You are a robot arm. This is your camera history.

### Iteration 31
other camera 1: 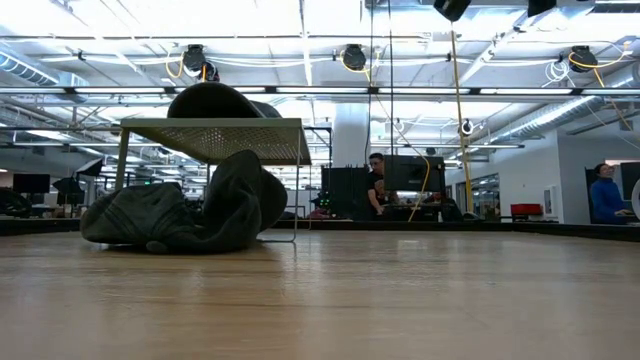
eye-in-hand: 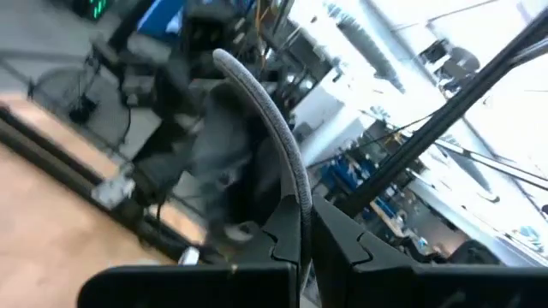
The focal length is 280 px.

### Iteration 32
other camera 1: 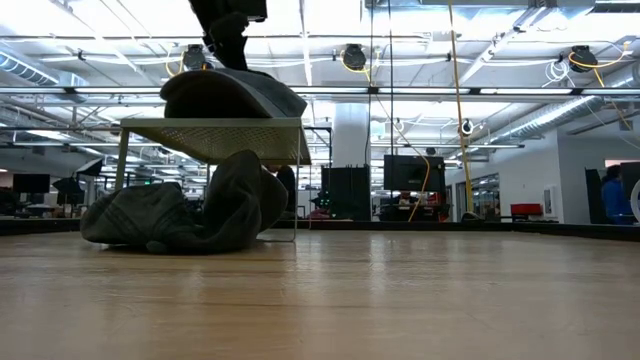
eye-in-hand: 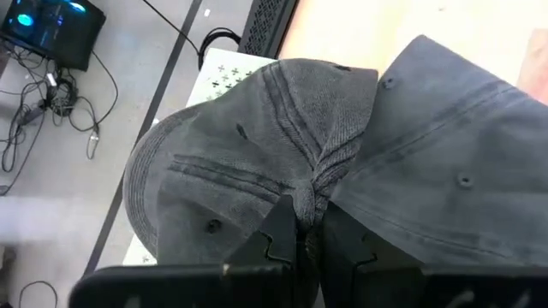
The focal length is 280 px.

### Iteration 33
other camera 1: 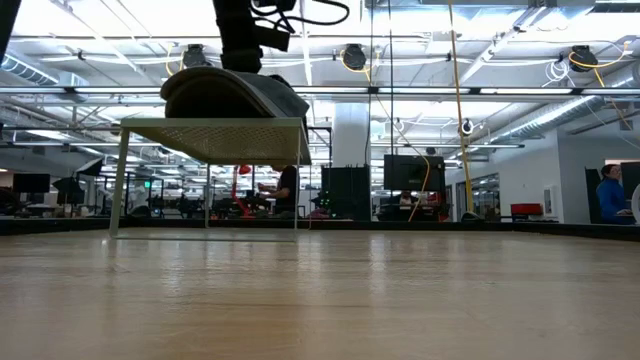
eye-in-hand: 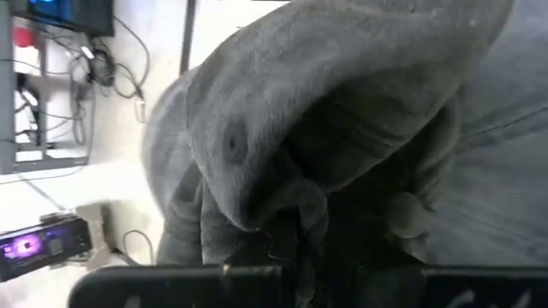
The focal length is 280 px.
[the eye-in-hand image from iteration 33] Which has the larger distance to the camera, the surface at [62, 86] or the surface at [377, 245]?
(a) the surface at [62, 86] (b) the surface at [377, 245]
(a)
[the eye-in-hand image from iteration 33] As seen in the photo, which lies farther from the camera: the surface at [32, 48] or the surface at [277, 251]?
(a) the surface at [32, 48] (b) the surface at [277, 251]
(a)
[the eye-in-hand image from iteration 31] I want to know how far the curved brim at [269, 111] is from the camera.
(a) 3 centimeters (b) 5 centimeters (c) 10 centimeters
(c)
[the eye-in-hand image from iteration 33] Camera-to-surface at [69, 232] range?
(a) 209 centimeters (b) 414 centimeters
(a)
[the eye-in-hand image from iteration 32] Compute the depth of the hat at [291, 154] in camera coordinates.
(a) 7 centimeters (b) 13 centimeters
(b)
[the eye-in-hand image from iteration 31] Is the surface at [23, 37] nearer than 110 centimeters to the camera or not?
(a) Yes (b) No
(b)
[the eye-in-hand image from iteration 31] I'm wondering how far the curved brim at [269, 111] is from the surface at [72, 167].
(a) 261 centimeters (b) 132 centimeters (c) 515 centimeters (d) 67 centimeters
(d)
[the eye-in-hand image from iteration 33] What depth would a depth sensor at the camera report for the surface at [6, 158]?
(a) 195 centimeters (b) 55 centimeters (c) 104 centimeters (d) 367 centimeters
(a)
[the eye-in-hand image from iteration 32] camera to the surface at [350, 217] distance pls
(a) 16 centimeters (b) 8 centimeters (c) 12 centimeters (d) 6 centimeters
(b)
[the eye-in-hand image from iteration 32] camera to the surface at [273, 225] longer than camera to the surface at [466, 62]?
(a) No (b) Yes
(a)
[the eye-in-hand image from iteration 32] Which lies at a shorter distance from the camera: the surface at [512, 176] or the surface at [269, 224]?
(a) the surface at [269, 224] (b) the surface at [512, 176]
(a)
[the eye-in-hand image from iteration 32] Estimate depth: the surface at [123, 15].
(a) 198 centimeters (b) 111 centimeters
(a)
